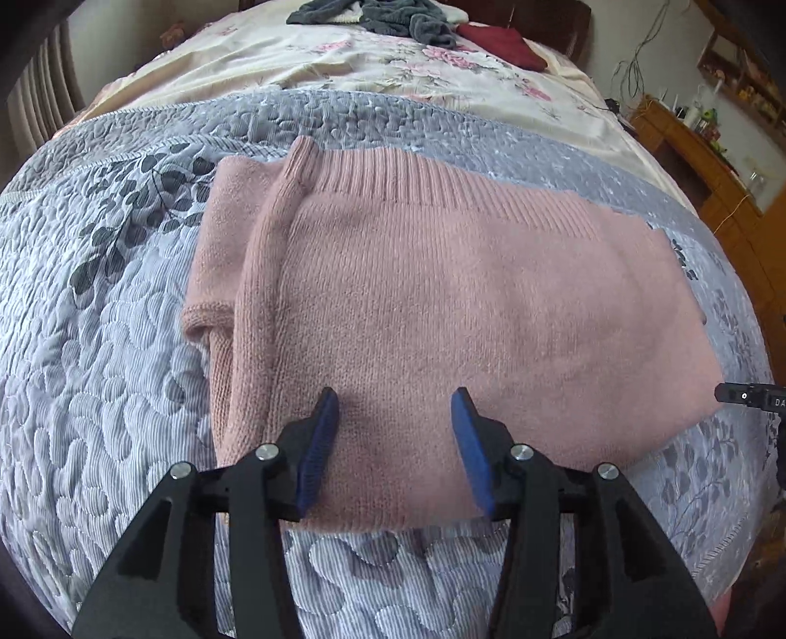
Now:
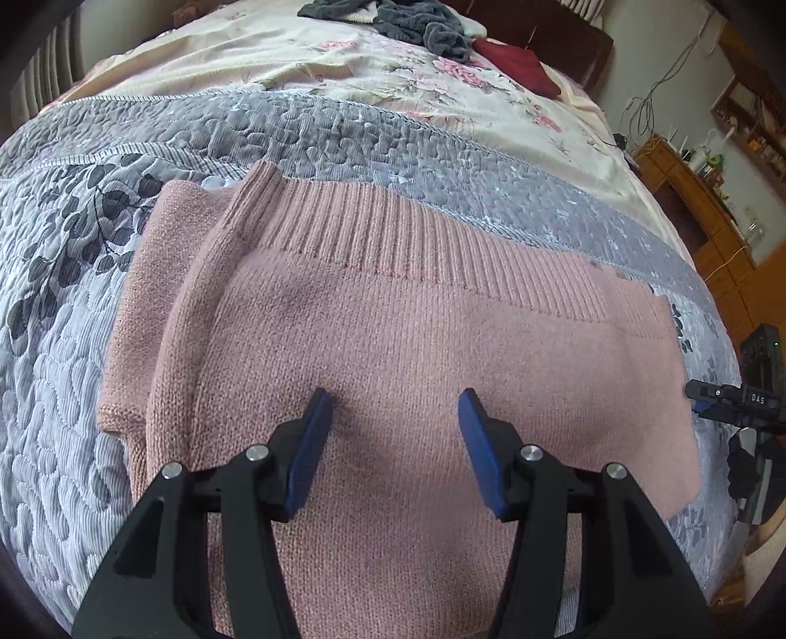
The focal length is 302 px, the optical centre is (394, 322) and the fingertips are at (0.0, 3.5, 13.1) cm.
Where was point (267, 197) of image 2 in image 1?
[312, 160]
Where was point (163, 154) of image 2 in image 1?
[209, 142]
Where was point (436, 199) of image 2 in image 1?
[446, 160]
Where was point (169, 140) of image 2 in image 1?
[212, 131]
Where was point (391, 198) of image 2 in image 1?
[410, 156]
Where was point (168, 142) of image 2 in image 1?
[212, 133]
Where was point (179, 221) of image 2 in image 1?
[242, 181]
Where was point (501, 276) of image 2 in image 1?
[507, 205]
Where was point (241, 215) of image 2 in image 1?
[298, 169]
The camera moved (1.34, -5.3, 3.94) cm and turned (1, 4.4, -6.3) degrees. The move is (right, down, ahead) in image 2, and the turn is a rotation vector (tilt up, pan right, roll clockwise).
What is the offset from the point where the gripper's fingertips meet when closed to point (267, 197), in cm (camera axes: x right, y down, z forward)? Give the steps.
Match in image 1: (312, 160)
Lens distortion: too large to triangulate
Depth by eye ~ 16.4 cm
Right of the camera ~ -7.9 cm
Down from the camera ~ -7.7 cm
From the fingertips = (right, down, depth) - fingertips = (-7.9, -7.7, 16.4) - (0.0, 3.5, 13.1) = (-7.9, -11.2, 3.3) cm
Between the fingers? no
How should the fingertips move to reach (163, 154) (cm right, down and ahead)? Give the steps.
Match in image 1: (209, 142)
Lens distortion: too large to triangulate
Depth by eye ~ 15.9 cm
Right of the camera ~ -18.6 cm
Down from the camera ~ -13.5 cm
From the fingertips = (right, down, depth) - fingertips = (-18.6, -13.5, 15.9) - (0.0, 3.5, 13.1) = (-18.6, -17.0, 2.8) cm
Between the fingers? no
